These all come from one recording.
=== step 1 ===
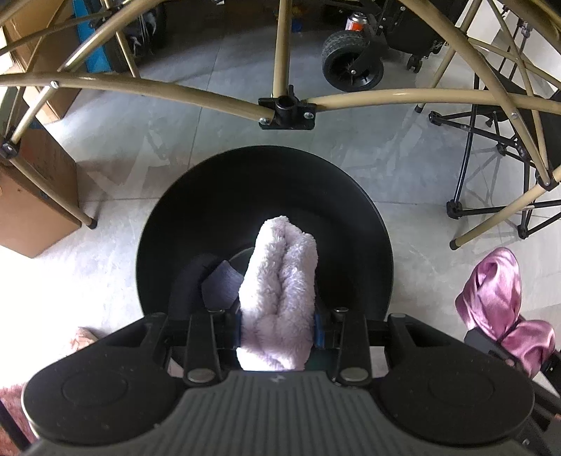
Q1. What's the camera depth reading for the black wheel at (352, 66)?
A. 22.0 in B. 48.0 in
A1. A

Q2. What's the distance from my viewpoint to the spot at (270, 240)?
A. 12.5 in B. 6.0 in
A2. B

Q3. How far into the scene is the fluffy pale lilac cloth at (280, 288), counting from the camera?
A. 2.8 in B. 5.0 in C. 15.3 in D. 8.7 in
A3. B

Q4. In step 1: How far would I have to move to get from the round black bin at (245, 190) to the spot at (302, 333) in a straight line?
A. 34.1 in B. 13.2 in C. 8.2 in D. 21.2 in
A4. C

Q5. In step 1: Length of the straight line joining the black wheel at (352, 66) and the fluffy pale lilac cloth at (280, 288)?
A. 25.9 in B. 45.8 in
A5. A

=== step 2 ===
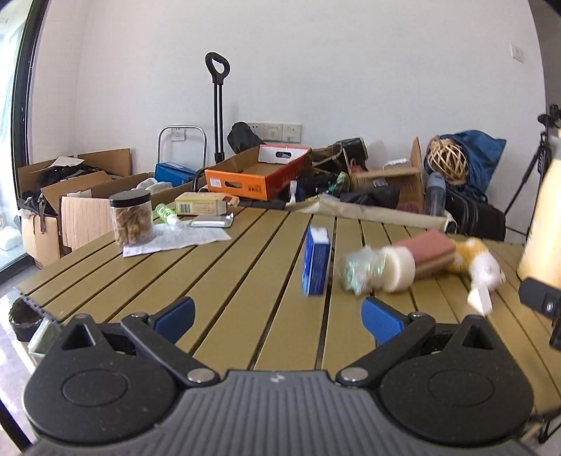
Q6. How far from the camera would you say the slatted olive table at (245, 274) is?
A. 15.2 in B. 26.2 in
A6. A

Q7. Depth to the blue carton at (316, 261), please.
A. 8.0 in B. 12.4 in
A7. B

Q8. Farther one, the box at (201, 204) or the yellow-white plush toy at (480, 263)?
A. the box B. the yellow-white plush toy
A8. A

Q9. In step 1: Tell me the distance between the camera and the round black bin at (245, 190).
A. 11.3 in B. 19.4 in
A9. A

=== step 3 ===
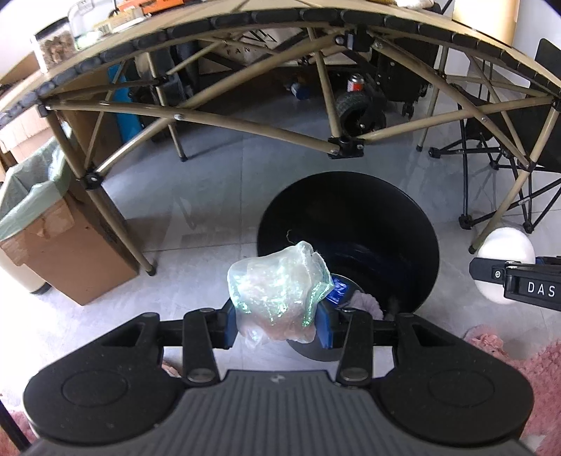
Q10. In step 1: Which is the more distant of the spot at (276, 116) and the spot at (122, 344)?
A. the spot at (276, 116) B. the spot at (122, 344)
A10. A

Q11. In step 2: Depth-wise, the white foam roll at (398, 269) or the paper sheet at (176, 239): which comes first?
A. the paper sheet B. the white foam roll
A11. B

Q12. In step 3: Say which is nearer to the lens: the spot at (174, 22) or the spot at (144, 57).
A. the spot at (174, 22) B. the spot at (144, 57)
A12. A

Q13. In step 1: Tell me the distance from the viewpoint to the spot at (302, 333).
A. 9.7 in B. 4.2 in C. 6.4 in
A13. B

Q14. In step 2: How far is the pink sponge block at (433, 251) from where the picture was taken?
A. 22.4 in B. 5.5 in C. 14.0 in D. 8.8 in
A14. C

